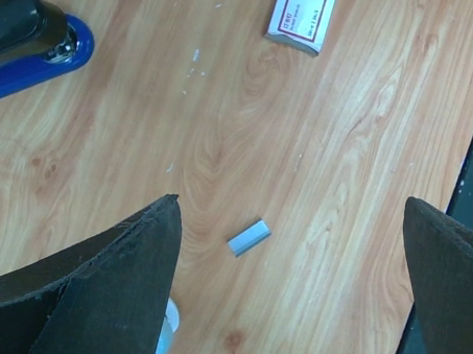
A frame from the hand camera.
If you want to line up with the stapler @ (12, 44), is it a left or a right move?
Left

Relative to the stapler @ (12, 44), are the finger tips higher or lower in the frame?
Lower

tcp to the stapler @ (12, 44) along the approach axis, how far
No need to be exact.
11 cm

